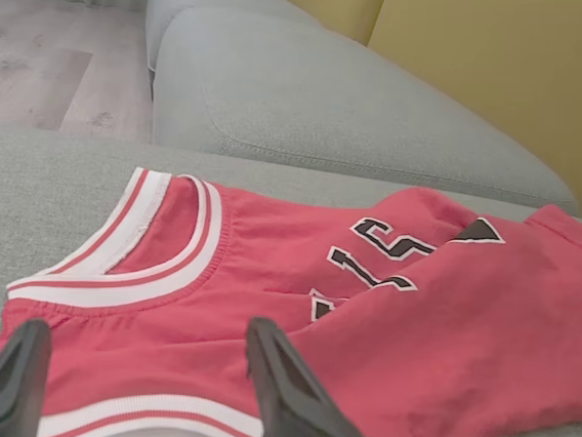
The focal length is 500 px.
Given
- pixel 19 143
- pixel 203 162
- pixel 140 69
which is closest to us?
pixel 19 143

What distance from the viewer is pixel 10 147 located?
1.144 feet

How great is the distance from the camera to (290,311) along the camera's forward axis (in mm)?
240

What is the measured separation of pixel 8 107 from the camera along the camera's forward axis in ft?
4.571

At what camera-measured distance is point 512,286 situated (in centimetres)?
30.0

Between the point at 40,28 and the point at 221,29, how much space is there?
168.4 cm

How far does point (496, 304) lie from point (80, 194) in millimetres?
242

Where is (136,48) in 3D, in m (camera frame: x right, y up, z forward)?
(-0.744, 0.836, 2.471)

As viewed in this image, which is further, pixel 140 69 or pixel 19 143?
pixel 140 69

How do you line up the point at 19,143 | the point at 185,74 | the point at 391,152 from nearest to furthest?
1. the point at 19,143
2. the point at 391,152
3. the point at 185,74

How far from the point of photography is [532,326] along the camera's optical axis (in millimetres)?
292

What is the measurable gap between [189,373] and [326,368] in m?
0.061

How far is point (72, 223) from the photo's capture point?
0.274 metres

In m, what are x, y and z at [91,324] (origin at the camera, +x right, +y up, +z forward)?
(-0.084, -0.045, 0.201)

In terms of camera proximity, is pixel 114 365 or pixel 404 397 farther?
pixel 404 397

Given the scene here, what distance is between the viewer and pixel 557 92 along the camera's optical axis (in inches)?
38.40

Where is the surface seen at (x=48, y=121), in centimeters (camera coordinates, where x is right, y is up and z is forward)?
(-68.8, 29.4, 137.7)

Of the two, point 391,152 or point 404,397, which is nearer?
point 404,397

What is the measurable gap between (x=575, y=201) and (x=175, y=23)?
1075 millimetres

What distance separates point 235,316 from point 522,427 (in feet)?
0.439

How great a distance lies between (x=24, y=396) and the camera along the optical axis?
7.2cm

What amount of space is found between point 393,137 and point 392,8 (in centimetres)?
100.5

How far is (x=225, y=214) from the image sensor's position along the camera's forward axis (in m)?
0.288
